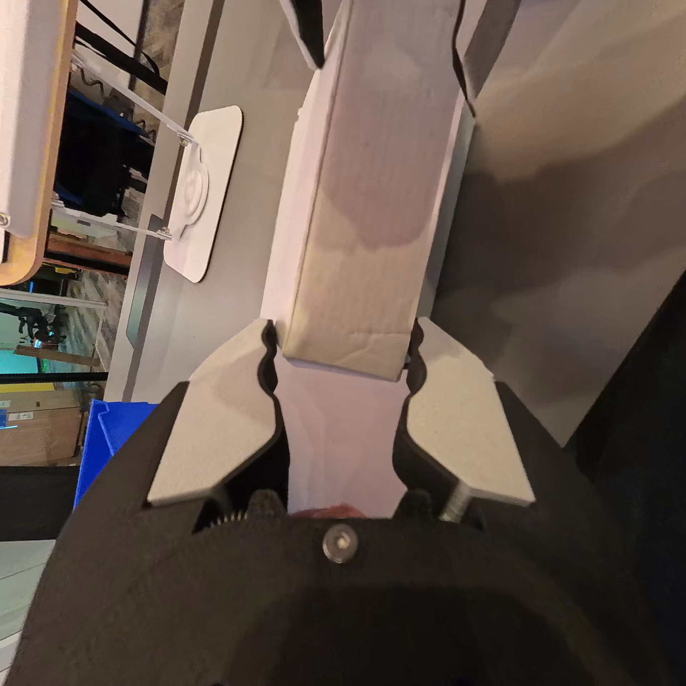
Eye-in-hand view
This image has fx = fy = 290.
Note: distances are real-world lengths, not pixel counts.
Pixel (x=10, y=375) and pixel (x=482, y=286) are 203.4 centimeters apart.
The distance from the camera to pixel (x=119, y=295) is 317.0 centimeters.
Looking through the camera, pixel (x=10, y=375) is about 135.2 centimeters away.
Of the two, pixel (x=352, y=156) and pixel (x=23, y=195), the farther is pixel (x=23, y=195).
